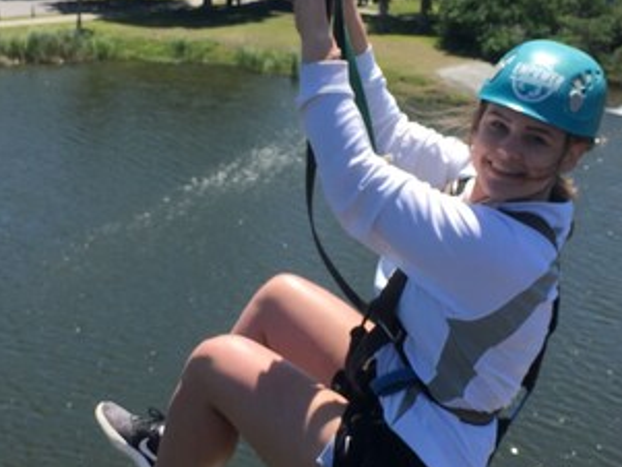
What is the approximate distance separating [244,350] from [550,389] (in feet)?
48.0

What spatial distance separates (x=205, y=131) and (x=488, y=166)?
30260mm

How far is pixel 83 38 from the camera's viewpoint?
4432cm

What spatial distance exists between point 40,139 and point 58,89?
7.35 meters

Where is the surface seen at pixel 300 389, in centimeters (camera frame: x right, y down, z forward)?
(-4, 55, 380)

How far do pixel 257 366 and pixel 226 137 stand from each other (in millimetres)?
29118

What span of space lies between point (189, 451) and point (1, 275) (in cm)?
1812

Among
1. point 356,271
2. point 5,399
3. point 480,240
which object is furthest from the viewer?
point 356,271

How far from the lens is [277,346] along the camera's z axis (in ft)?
13.8

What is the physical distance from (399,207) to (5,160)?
89.8 ft

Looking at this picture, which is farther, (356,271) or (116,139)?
(116,139)

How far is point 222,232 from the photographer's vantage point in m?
23.8

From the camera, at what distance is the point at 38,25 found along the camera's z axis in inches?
1911

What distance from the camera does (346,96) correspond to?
10.9ft

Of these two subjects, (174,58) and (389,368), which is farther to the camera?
(174,58)

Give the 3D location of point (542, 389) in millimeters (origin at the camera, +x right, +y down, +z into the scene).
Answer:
(3737, 2530, 17721)

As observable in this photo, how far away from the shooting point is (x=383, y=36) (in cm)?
4948

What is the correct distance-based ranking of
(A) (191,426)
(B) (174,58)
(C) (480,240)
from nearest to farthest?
(C) (480,240) < (A) (191,426) < (B) (174,58)

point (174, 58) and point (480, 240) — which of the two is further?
point (174, 58)

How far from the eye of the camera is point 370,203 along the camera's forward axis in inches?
127

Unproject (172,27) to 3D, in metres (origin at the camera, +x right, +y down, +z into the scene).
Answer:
(-6.42, -9.48, 50.46)

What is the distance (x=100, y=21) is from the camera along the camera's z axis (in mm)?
51269

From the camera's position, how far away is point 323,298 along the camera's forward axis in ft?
13.7
